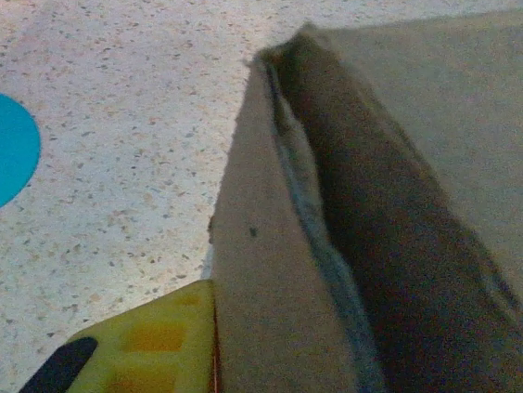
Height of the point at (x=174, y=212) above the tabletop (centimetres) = 0.0
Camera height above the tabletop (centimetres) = 16.3
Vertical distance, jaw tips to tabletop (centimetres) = 6.7
